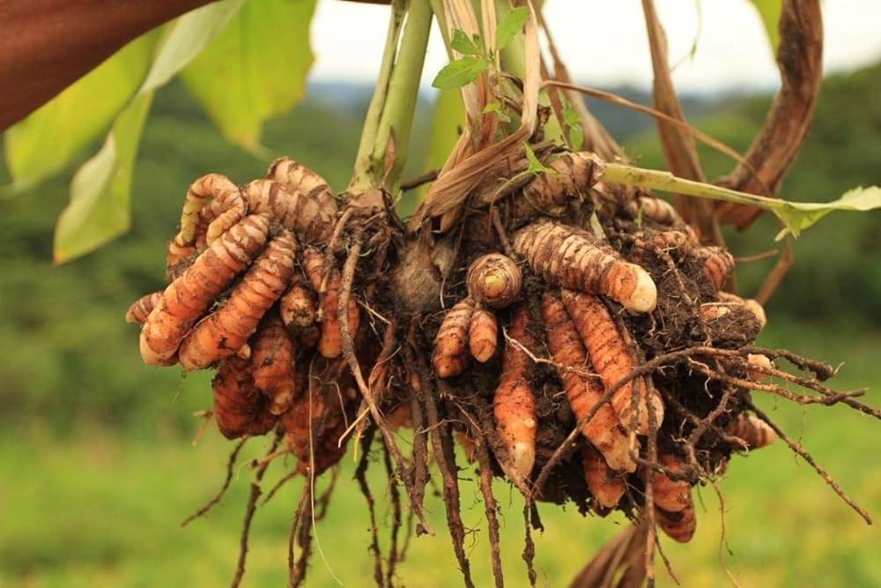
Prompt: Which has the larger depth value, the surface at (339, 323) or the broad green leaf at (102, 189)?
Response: The broad green leaf at (102, 189).

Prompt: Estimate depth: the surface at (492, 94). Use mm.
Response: 522 mm.

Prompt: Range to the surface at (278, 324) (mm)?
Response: 527 mm.

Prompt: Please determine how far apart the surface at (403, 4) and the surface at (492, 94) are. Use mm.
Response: 70 mm.

